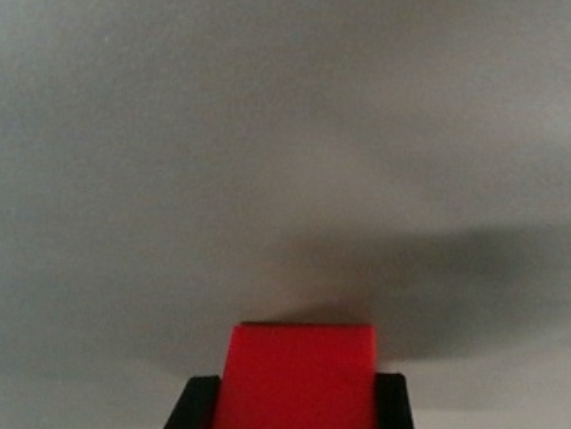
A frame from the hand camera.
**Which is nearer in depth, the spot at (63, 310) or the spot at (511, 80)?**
the spot at (511, 80)

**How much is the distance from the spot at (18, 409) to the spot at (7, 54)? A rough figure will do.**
~12 centimeters

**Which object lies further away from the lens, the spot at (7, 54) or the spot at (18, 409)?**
the spot at (18, 409)

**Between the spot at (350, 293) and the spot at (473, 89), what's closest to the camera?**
the spot at (473, 89)

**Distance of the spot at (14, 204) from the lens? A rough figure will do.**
~16 centimeters

